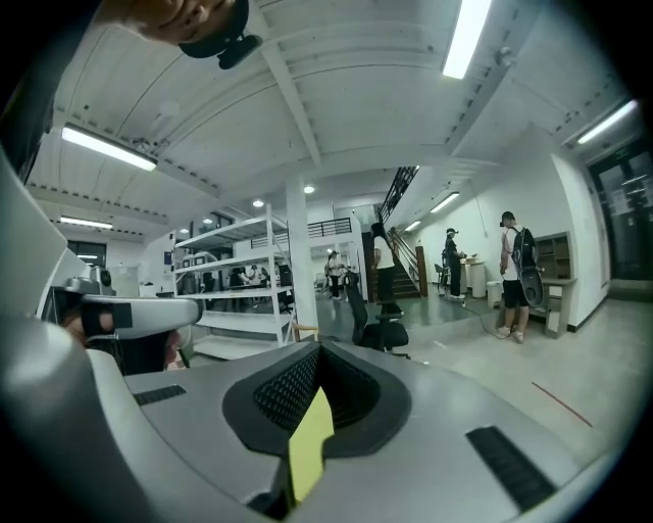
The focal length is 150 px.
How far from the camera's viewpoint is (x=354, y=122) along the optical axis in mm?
1350

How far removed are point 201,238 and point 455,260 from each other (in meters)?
4.546

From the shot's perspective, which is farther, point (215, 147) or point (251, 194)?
point (251, 194)

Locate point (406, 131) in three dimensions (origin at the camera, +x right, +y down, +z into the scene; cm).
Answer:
(100.9, -166.4, 143.9)

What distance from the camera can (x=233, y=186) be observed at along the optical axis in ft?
7.077

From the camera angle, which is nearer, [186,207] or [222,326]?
[222,326]

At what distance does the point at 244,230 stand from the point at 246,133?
3.734 feet

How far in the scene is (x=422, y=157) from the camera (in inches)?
67.09

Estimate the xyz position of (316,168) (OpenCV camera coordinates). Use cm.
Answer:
(-12.7, -134.3, 194.4)

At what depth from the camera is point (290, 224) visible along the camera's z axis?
1.967 m

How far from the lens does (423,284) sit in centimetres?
321.9

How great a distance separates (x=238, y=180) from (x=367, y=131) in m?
2.031

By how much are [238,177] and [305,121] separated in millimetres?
1441

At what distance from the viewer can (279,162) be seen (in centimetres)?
192.6

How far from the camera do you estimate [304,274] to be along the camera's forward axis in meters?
1.903

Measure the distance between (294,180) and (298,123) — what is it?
2.765ft

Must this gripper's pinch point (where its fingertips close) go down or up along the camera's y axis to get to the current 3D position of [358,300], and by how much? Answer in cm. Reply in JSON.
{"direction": "down", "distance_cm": 33.6}

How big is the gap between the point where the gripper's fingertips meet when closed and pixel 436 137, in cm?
267.3

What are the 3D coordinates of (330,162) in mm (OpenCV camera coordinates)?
(58, -1405, 1911)

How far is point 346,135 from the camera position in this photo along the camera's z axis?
155.2 centimetres

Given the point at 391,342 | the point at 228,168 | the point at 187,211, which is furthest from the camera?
the point at 187,211

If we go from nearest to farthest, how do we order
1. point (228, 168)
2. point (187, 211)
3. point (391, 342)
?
point (391, 342)
point (228, 168)
point (187, 211)

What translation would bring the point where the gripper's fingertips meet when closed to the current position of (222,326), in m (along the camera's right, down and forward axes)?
(-1.219, 0.687, 1.456)

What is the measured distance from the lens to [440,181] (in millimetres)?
2394

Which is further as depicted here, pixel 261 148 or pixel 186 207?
pixel 186 207

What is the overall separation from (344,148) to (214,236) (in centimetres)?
206.7

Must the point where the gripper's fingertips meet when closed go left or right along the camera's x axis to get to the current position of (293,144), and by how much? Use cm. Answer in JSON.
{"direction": "left", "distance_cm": 40.3}
